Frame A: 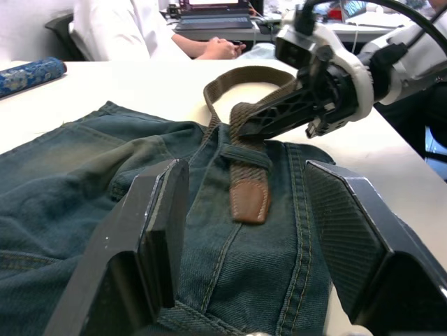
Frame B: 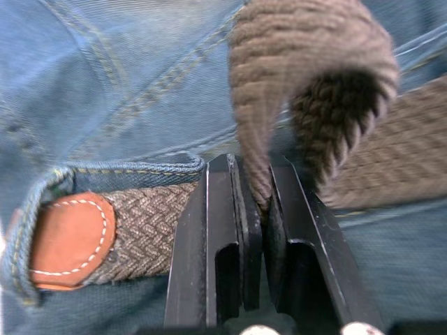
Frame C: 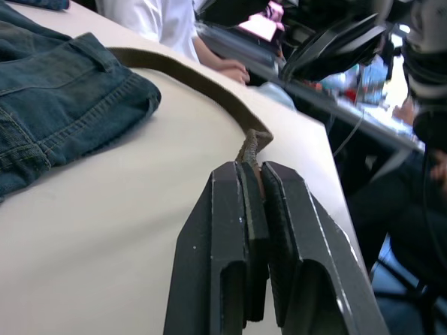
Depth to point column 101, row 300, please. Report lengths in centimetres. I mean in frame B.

8.3

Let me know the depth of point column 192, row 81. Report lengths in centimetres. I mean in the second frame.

14.0

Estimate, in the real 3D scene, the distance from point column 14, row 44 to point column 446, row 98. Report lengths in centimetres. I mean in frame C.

45.6

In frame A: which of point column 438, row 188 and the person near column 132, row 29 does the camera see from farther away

person near column 132, row 29

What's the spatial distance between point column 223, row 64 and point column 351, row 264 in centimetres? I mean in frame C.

98.9

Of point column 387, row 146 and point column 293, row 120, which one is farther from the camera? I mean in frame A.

point column 387, row 146

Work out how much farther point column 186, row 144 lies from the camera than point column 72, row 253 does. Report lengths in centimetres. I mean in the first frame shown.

12.2

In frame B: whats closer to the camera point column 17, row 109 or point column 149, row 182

point column 149, row 182

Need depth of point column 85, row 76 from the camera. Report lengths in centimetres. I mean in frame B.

16.3

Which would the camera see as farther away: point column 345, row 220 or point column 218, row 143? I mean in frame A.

point column 218, row 143

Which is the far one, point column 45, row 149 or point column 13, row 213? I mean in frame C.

point column 45, row 149

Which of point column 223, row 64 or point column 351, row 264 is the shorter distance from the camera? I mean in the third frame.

point column 351, row 264

